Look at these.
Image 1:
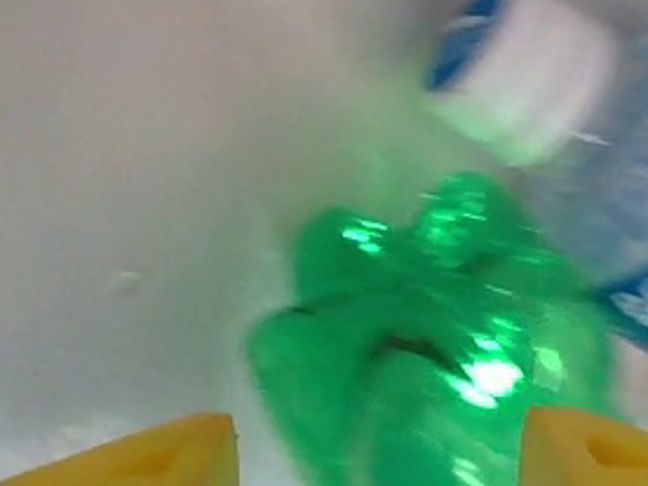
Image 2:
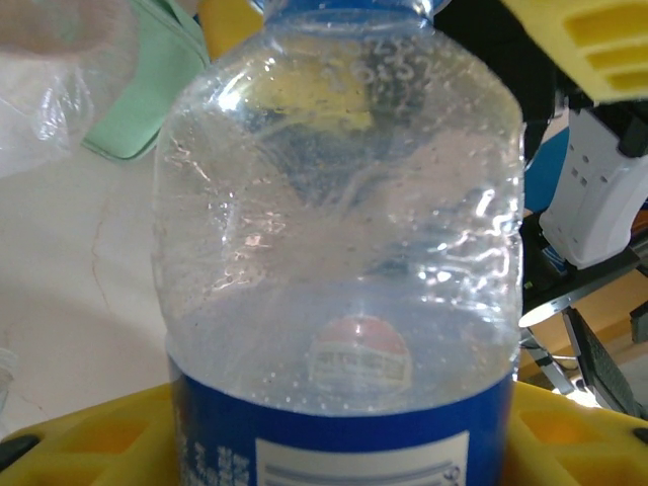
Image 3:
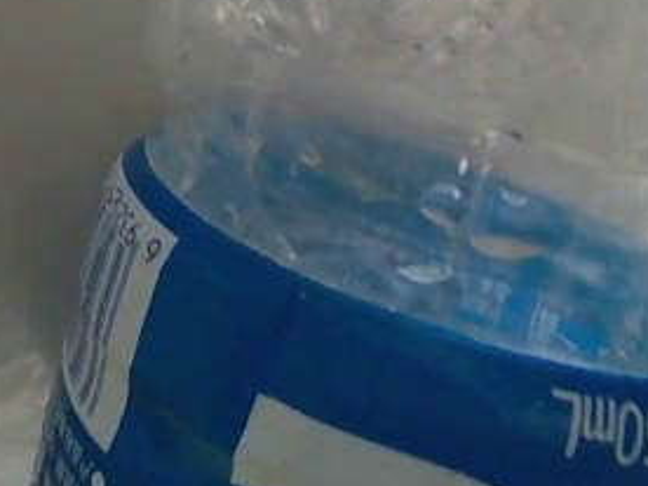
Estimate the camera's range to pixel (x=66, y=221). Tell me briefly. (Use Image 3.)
That's 4.4 inches.
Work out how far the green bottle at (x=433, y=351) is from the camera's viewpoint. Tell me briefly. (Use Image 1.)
The depth is 5.6 inches.
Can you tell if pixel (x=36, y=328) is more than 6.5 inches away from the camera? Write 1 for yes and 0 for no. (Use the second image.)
1
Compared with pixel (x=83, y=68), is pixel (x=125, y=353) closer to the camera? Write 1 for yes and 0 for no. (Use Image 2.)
0
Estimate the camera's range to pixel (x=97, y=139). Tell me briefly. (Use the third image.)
4.3 inches, roughly.
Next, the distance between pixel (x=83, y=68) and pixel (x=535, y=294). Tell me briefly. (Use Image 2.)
16.8 inches or so.
